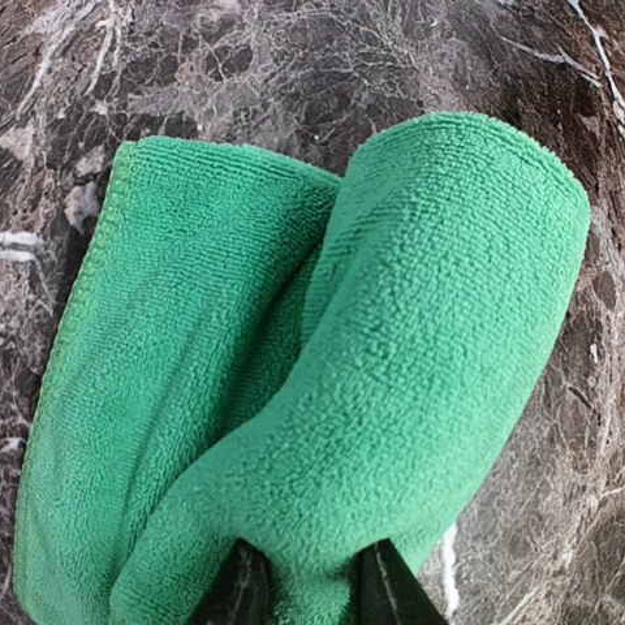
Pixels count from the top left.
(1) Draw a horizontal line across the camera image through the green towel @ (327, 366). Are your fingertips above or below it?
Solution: below
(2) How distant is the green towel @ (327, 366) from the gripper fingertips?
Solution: ~4.8 cm
